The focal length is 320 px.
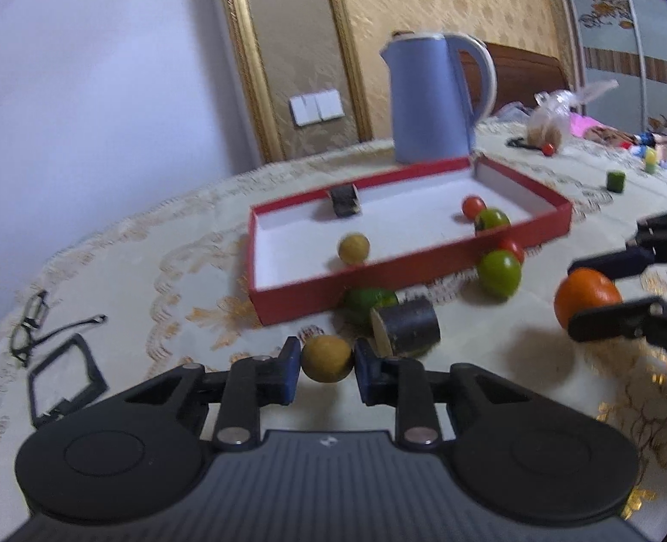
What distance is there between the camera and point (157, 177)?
2.730 feet

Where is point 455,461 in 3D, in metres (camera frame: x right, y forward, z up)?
(0.024, 0.051, -0.037)

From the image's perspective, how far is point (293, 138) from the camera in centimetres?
92.7

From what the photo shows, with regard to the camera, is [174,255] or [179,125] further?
[179,125]

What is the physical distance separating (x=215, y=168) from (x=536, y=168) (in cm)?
87.5

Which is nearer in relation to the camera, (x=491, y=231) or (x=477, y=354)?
(x=477, y=354)

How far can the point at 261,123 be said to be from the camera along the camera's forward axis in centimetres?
84.6

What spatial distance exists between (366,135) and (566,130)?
70.3 centimetres

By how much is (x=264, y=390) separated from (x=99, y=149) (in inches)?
38.37

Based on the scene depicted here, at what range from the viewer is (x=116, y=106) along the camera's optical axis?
676 mm

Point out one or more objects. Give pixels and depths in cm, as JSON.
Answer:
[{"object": "small yellow fruit", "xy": [327, 358], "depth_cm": 13.2}]

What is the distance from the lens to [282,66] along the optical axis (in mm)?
816

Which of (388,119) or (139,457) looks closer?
(139,457)

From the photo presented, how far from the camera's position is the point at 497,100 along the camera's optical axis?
126.9cm

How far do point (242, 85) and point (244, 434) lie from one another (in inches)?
37.34

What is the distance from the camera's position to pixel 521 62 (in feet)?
4.385

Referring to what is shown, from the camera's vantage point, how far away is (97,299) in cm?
32.8

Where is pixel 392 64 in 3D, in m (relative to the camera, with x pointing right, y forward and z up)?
(0.102, 0.461, 0.355)
